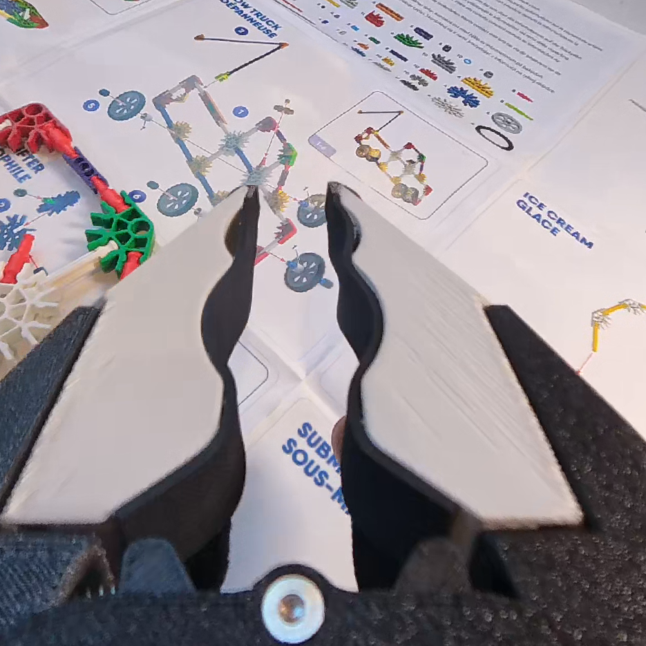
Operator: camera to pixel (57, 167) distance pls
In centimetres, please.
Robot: 21.0 centimetres, roughly.
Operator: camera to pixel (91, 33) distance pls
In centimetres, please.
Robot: 24.7 centimetres, roughly.
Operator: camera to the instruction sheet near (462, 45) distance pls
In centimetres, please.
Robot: 29.0 centimetres, roughly.
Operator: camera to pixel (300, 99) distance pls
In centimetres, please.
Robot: 25.0 centimetres, roughly.
